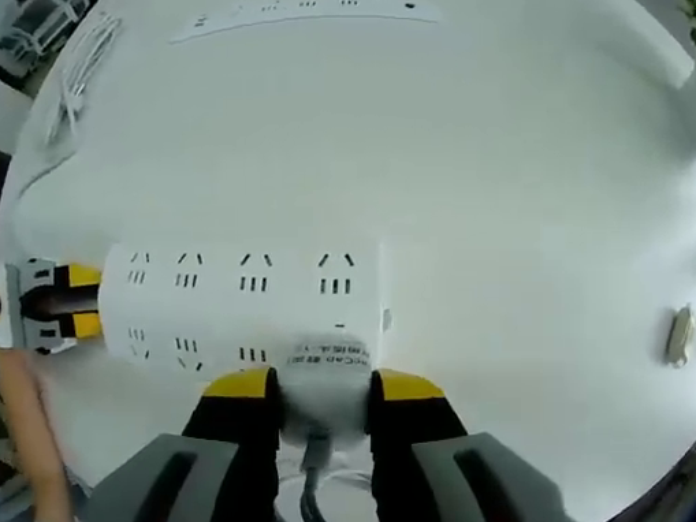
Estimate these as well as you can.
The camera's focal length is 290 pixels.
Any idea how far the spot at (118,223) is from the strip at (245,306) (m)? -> 0.163 m
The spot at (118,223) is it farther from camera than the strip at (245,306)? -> yes
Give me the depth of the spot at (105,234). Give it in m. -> 0.197 m
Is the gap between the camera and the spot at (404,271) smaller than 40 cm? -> yes
